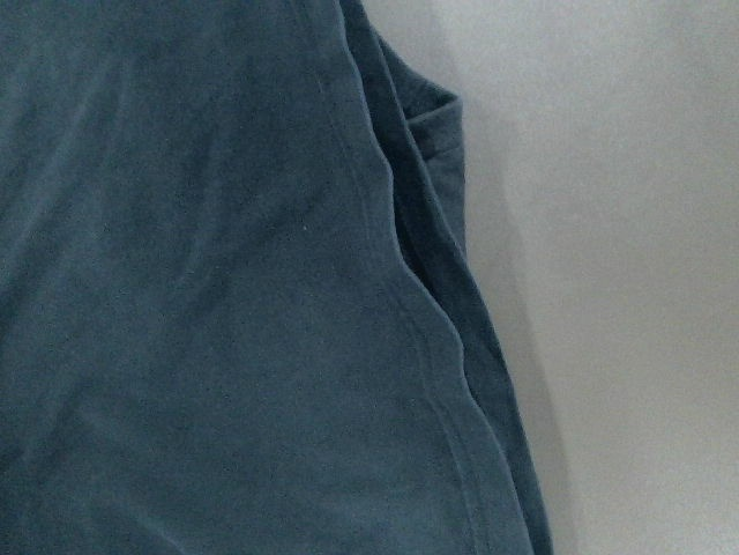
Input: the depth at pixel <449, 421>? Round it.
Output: approx. 20 cm
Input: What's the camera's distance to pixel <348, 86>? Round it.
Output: approx. 20 cm
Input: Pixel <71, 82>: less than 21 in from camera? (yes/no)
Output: yes
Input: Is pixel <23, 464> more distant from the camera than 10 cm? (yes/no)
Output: yes
